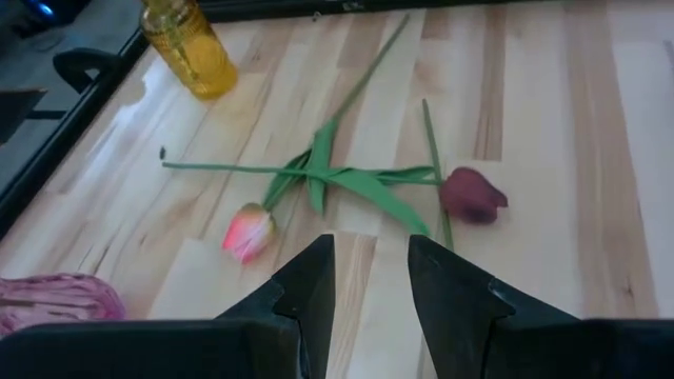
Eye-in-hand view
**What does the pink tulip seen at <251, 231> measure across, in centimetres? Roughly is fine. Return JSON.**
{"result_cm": 4}

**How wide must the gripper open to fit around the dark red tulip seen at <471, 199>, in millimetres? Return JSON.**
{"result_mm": 44}

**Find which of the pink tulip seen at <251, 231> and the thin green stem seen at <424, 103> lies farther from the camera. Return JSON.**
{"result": "thin green stem"}

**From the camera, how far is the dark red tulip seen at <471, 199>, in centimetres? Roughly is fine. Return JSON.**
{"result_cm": 24}

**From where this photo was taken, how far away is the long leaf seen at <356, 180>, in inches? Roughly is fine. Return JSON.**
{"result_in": 11}

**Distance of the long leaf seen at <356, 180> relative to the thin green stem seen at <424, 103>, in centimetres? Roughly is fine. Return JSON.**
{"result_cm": 11}

